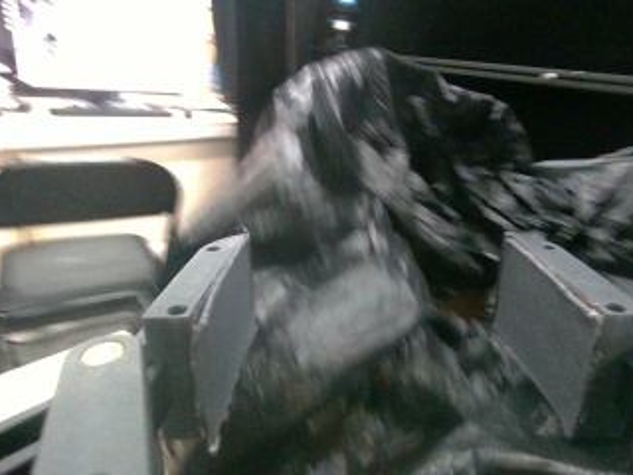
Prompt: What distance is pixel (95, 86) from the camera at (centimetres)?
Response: 171.2 cm.

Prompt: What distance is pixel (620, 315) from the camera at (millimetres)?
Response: 65 mm.

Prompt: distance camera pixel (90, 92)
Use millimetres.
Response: 1708 mm.

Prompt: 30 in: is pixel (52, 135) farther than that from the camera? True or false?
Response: True.

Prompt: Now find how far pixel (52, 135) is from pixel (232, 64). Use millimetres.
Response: 736 mm.

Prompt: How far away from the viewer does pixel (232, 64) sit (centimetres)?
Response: 178.1 cm.

